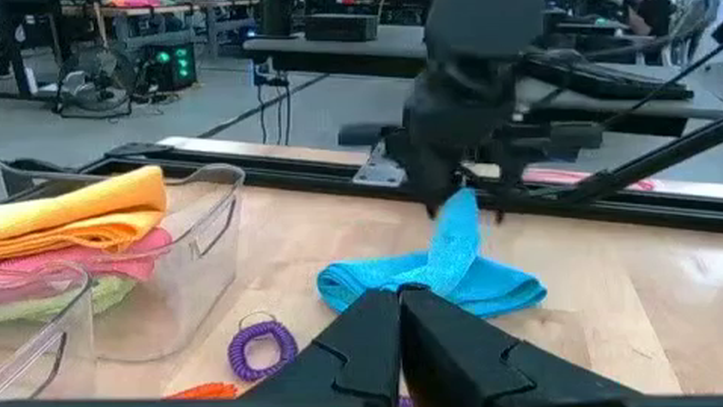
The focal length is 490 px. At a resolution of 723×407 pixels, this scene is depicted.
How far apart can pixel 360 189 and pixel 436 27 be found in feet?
0.826

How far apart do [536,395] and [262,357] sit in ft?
0.927

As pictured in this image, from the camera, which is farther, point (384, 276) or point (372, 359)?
point (384, 276)

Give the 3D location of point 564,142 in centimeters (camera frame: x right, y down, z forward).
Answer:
(15.6, -4.6, 38.7)

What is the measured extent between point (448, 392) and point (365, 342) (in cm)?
1.4

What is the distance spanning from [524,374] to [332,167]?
0.535m

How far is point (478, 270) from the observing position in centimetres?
39.0

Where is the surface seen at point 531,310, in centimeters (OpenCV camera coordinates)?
(12.5, 8.0, 36.5)

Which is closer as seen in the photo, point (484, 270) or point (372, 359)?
point (372, 359)

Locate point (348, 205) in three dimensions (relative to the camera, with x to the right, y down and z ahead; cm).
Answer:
(-1.5, 0.2, 52.9)

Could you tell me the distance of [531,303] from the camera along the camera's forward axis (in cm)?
36.8

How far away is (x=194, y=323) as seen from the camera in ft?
1.102

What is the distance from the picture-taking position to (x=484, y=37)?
0.314 metres

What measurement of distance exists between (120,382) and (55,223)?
111mm

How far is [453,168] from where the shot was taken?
38.5cm

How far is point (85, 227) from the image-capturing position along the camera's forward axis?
12.10 inches

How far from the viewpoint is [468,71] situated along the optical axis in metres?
0.328

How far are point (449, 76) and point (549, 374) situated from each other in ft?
0.949

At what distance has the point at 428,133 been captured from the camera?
0.355 meters

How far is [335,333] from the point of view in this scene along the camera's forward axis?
77 millimetres
